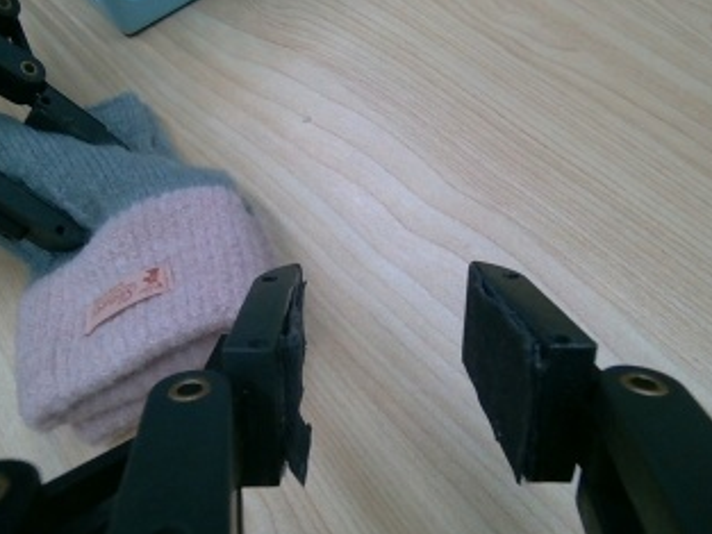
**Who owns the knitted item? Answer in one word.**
Unknown

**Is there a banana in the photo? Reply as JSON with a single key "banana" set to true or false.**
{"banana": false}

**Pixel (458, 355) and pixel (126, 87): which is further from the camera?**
pixel (126, 87)

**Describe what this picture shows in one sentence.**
A black two-fingered gripper is held open over a pale wood-grain surface, beside a folded pink and grey-blue knitted item that other black mechanical parts are touching or overlapping.

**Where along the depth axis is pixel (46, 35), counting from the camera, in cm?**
25

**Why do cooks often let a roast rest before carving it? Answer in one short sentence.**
Resting helps the meat hold on to its juices when it is cut.

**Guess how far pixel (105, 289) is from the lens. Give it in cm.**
15

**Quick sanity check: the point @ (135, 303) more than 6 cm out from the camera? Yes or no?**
yes

